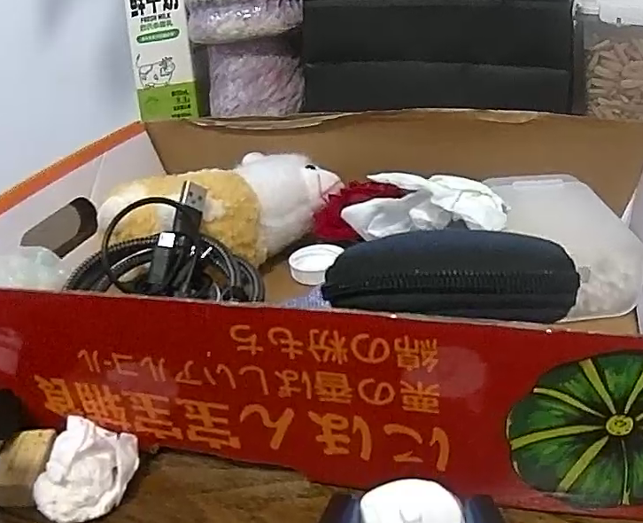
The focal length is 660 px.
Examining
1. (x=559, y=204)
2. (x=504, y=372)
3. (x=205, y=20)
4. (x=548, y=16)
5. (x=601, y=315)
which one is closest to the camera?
(x=504, y=372)

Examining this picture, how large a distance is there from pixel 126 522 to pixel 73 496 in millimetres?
20

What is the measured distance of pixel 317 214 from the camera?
36.9 centimetres

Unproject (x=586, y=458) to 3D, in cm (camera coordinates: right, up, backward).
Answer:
(7.5, -5.5, -16.9)

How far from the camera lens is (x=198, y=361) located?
195 mm

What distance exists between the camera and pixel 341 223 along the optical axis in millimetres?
348

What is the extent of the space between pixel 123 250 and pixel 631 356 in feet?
0.759

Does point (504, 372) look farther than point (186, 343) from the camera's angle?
No

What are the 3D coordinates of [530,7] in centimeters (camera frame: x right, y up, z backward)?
(17.5, 23.0, -53.3)

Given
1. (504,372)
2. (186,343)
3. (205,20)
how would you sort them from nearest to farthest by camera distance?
1. (504,372)
2. (186,343)
3. (205,20)

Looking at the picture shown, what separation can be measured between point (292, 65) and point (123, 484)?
55.3 centimetres

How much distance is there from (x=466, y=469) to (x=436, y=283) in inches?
2.27

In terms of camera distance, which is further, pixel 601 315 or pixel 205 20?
pixel 205 20

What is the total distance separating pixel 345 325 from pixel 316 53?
0.513 meters

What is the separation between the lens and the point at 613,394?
0.515 feet

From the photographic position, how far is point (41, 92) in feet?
3.059

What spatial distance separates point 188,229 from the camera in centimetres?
30.0

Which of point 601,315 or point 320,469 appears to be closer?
point 320,469

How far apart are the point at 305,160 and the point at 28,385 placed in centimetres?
20.9

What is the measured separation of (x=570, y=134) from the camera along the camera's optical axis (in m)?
0.348

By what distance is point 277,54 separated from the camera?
670 mm

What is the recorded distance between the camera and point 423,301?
176 mm

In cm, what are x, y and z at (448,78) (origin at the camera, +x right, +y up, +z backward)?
(11.3, 17.2, -58.9)
